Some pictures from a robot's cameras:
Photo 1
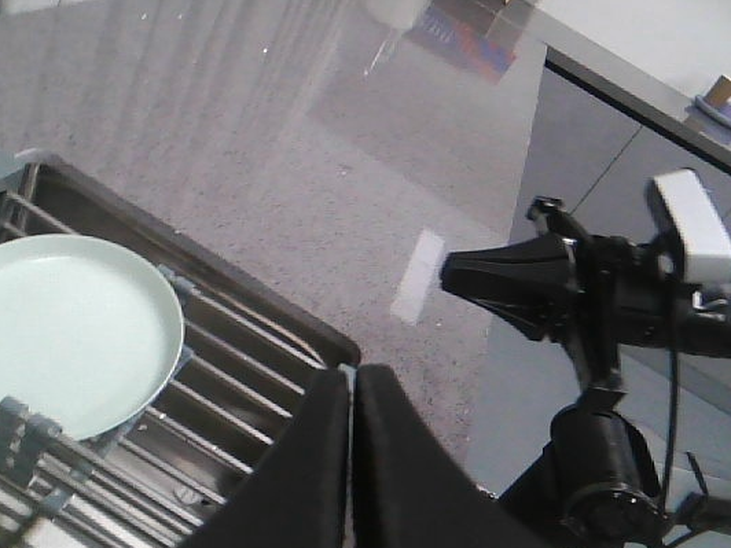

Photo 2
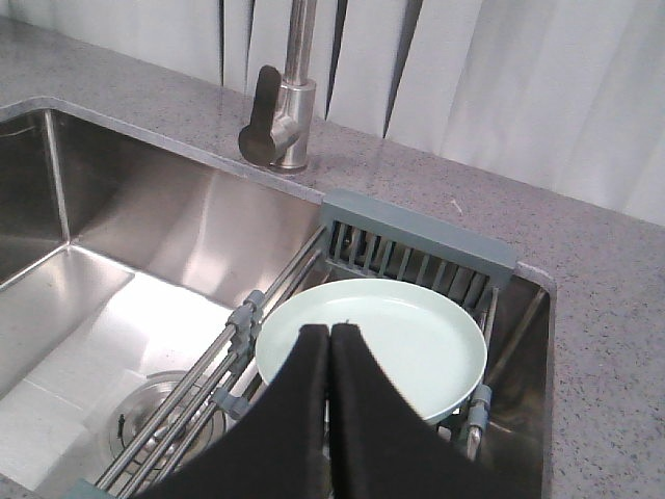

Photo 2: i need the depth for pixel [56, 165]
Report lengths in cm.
about 63.4 centimeters
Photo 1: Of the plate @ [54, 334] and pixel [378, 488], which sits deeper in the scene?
the plate @ [54, 334]
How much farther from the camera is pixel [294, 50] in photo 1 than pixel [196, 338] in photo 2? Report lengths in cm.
41.2 centimeters
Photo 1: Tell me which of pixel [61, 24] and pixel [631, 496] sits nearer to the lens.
pixel [631, 496]
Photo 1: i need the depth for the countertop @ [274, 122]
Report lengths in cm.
about 80.7 centimeters
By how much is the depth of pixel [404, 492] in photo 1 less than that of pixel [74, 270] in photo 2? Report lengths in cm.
58.2 centimeters
